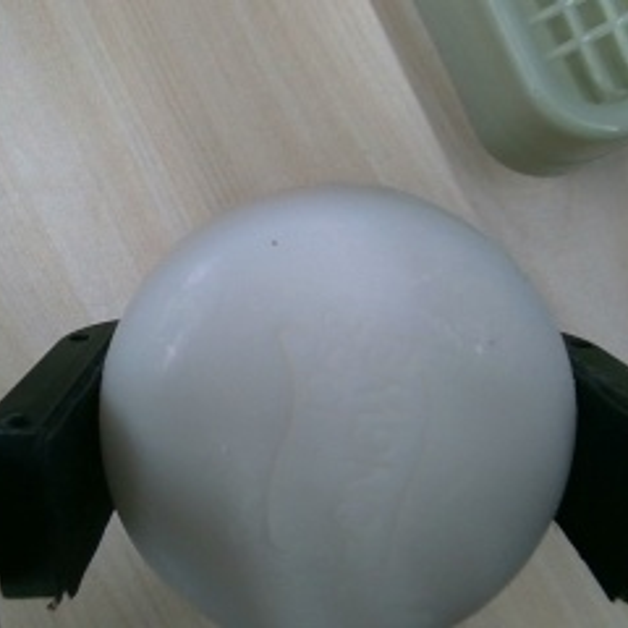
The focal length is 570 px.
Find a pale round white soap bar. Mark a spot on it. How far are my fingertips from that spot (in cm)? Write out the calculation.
Where the fingertips would meet: pixel (308, 346), depth ≈ 11.2 cm
Pale round white soap bar: pixel (338, 406), depth ≈ 6.7 cm
Forward = object depth − fingertip depth = 6.7 − 11.2 = -4.5 cm
Right of the fingertips ≈ 0.0 cm
Down from the fingertips ≈ 0.5 cm
Total distance = √(forward² + right² + down²) = √((-4.5)² + 0.0² + 0.5²) = 4.5 cm
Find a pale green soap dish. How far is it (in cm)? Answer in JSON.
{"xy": [582, 53], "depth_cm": 13.4}
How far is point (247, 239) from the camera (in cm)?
7.0
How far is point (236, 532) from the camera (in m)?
0.071
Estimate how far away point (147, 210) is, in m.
0.166
